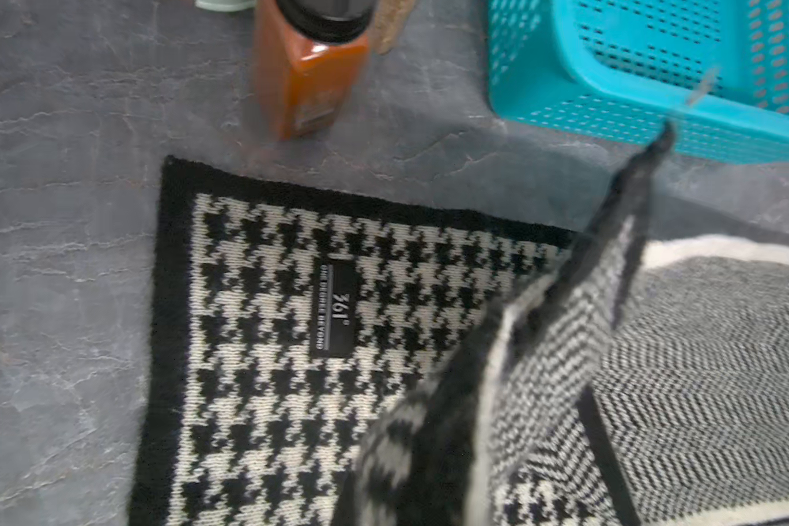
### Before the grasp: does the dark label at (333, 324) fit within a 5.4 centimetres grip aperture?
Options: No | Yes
Yes

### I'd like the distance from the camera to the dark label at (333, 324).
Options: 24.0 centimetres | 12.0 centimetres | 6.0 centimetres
24.0 centimetres

